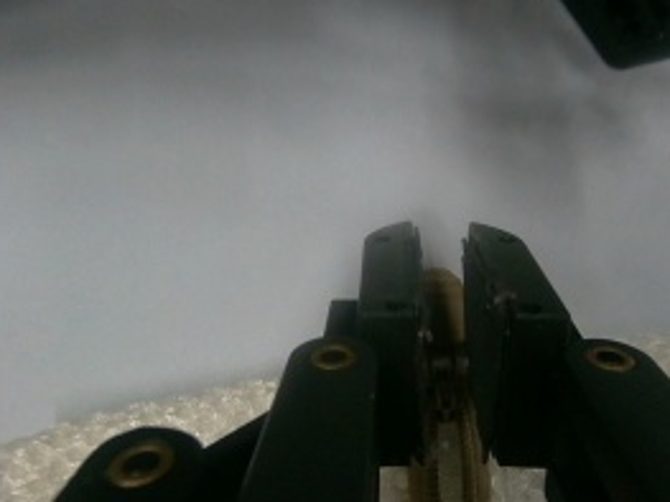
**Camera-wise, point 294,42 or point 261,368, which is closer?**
Point 261,368

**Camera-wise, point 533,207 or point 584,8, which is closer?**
Point 584,8

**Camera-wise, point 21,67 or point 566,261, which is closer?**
Point 566,261

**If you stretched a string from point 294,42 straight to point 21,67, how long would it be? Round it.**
About 7cm

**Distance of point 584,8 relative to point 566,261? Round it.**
About 5cm

